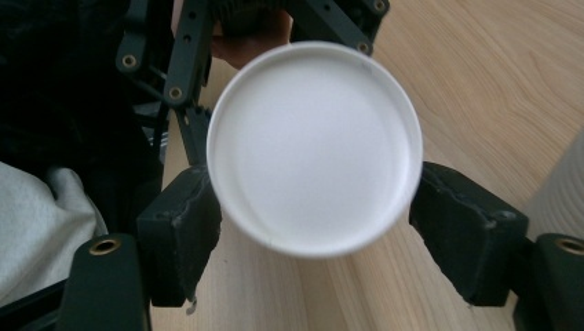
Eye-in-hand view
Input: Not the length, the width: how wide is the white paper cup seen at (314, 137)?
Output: 54 mm.
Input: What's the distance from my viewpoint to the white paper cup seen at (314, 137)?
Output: 84 mm.
